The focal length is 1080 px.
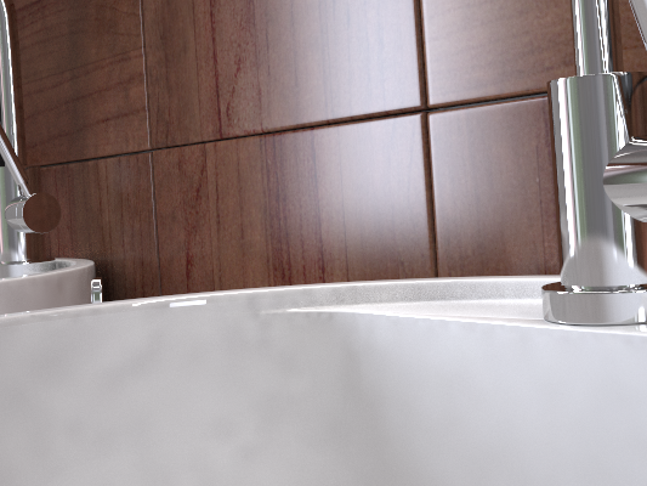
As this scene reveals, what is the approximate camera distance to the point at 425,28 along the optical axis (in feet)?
1.88

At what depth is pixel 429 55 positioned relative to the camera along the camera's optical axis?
57 centimetres

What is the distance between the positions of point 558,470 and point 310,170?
0.30 m

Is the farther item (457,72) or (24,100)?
(24,100)

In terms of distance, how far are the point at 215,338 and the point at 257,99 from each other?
0.23 meters

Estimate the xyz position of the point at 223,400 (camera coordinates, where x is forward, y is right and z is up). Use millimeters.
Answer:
(527, -48, -76)

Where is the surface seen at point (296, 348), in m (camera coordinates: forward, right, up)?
(0.53, -0.01, -0.05)

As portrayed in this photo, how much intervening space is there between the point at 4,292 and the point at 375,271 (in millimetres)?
268

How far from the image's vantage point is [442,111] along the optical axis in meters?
0.57

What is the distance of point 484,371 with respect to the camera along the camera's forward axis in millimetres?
448

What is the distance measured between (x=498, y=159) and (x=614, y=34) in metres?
0.13

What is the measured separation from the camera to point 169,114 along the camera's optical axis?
806mm

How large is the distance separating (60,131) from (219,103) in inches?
10.9

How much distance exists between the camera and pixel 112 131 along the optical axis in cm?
89

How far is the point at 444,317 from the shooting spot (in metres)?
0.47

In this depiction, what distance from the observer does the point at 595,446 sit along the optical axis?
405 mm

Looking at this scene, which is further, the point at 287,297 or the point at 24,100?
the point at 24,100

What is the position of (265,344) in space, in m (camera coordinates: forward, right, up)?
(0.53, -0.03, -0.05)

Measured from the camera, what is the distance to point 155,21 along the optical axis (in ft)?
2.66

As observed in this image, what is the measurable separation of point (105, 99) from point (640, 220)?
1.90 ft

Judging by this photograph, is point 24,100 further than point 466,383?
Yes

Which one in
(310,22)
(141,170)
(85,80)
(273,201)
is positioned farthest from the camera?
(85,80)

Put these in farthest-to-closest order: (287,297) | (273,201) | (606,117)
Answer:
(273,201) → (287,297) → (606,117)
